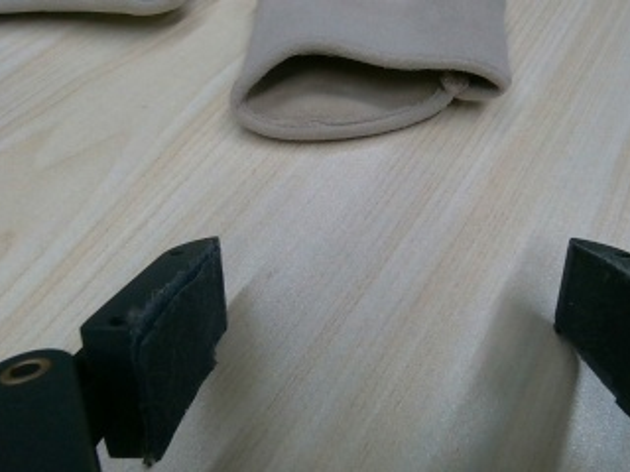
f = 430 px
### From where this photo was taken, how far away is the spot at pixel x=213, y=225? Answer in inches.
4.7 inches

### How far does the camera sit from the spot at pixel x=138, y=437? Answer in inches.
2.6 inches

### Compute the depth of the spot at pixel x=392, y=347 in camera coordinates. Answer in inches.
4.0 inches

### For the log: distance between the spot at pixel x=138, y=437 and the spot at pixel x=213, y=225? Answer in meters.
0.063 meters

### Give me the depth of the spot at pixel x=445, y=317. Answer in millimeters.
102 millimeters

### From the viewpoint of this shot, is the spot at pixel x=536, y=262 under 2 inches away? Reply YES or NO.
NO

